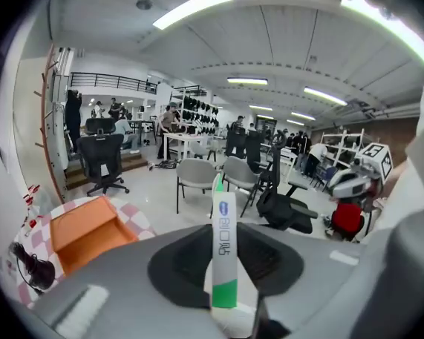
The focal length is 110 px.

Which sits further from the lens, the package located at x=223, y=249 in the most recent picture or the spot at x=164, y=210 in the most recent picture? The spot at x=164, y=210 in the most recent picture
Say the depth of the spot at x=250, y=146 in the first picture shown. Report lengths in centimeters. Approximately 184 cm
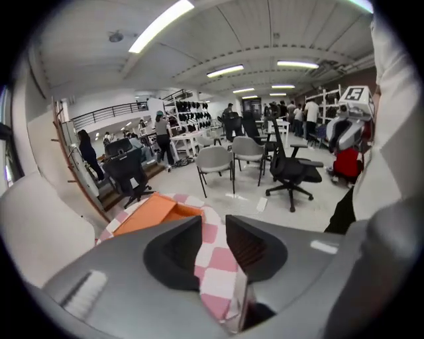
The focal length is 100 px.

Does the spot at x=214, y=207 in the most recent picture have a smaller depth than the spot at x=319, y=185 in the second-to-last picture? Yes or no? Yes
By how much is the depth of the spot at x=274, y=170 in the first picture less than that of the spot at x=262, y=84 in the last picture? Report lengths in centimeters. 301 cm
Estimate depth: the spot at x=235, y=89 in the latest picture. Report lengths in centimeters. Approximately 440 cm
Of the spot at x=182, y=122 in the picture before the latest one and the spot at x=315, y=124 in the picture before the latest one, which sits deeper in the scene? The spot at x=315, y=124 in the picture before the latest one
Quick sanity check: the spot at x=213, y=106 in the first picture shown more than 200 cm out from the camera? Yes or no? Yes
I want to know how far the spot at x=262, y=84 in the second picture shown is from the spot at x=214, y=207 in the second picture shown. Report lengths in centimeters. Approximately 587 cm
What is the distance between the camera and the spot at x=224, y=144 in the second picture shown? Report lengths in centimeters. Approximately 360 cm
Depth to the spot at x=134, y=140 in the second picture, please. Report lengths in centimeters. Approximately 228 cm
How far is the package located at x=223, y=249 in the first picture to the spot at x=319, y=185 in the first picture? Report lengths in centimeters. Approximately 423 cm
